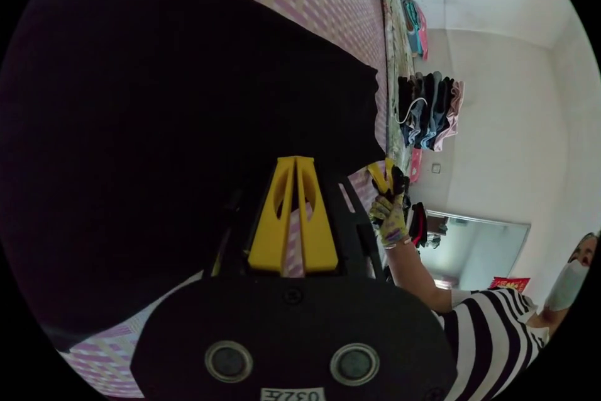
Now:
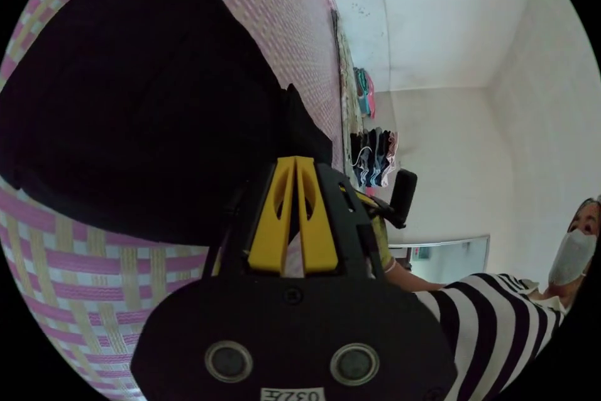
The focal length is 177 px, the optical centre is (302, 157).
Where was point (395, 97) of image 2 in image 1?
[451, 37]
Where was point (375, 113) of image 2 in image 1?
[428, 54]
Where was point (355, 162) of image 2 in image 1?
[403, 118]
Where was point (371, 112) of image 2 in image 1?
[423, 52]
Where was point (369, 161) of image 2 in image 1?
[422, 119]
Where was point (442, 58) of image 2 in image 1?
[505, 1]
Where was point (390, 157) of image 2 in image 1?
[451, 117]
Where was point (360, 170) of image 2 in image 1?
[409, 129]
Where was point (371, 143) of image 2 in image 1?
[427, 93]
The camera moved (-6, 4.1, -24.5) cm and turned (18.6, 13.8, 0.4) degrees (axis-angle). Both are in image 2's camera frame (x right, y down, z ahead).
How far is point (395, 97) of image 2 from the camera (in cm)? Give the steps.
Match in image 1: (451, 37)
Lens distortion: too large to triangulate
Depth: about 216.2 cm
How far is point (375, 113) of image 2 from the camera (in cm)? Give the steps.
Match in image 1: (428, 54)
Lens distortion: too large to triangulate
Depth: about 221.7 cm
